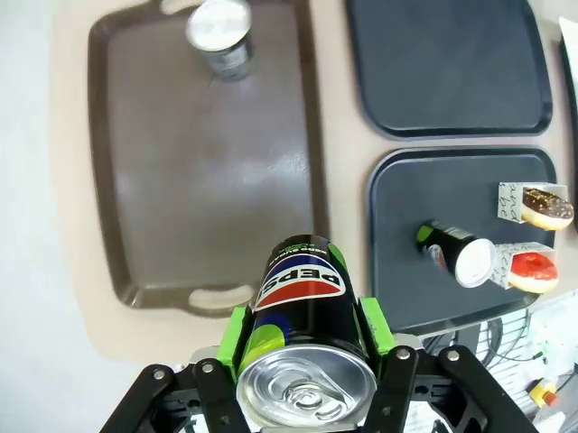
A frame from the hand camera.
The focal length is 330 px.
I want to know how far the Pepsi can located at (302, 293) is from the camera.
5.0 in.
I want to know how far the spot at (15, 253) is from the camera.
15.1 in.
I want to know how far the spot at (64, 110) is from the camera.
13.5 in.
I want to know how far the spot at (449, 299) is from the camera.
17.6 in.
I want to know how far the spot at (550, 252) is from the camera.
15.5 in.
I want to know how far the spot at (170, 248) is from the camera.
15.7 in.
